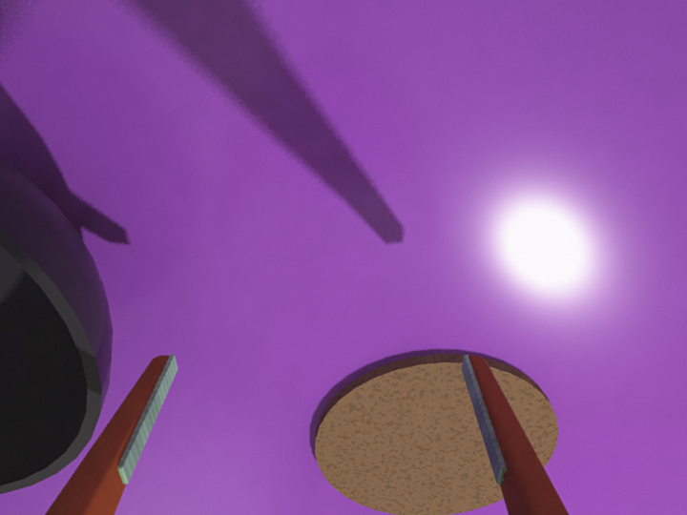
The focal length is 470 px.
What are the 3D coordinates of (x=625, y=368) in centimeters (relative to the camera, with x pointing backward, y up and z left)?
(-15.9, -3.8, -9.6)

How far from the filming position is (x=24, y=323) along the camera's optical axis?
141mm

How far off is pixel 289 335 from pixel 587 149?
0.328 feet

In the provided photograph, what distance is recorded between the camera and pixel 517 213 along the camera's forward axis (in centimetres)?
12.7

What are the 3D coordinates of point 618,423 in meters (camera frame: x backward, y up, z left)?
(-0.174, -0.062, -0.103)

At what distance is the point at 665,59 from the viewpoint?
10.7 centimetres

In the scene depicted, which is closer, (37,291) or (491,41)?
(491,41)

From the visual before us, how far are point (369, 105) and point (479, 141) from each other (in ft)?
0.096

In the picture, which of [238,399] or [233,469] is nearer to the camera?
[238,399]

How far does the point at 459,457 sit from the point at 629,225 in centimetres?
10.4

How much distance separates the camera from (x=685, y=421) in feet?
0.569

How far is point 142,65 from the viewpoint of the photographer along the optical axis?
0.107 meters

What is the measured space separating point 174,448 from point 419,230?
129 millimetres

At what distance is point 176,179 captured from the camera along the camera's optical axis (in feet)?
0.400

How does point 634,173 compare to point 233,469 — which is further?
point 233,469

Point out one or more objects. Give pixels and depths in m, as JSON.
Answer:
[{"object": "coaster", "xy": [423, 436], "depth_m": 0.171}]

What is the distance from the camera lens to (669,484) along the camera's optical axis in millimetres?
195

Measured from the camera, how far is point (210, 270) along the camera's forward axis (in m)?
0.137
